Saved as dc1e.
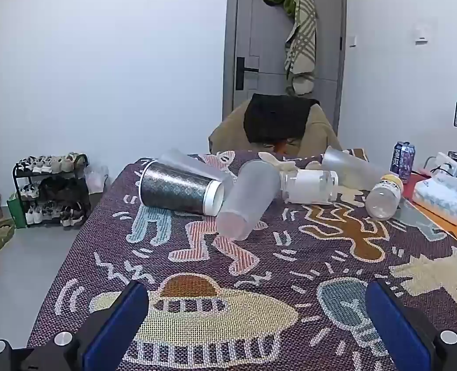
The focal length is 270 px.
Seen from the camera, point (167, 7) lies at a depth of 1.53 meters.
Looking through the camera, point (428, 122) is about 1.02 meters away.
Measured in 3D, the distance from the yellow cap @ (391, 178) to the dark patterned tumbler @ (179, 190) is 0.42 meters.
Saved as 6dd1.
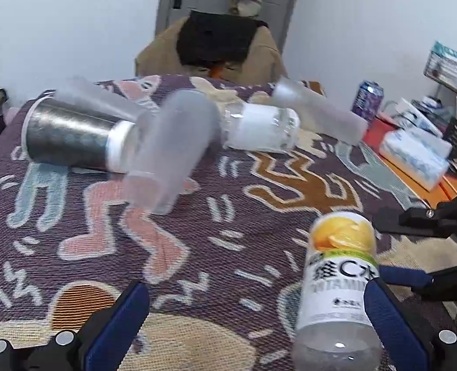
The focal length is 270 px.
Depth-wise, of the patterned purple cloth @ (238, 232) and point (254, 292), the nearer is point (254, 292).
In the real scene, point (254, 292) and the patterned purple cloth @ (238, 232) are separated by 0.07 meters, point to point.
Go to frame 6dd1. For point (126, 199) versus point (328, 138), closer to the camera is point (126, 199).
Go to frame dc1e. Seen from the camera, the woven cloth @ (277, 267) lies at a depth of 0.34 meters.
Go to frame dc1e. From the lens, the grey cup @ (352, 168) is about 0.58 meters away.
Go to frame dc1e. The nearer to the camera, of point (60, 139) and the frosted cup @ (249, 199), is the frosted cup @ (249, 199).
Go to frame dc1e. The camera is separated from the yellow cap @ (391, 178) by 0.49 meters.
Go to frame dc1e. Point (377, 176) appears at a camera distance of 0.56 meters.
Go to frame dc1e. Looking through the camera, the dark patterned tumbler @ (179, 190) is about 0.45 meters away.
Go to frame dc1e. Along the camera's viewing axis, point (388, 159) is 1.37 meters out.
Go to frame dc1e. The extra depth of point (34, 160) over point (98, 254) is 1.31 meters.
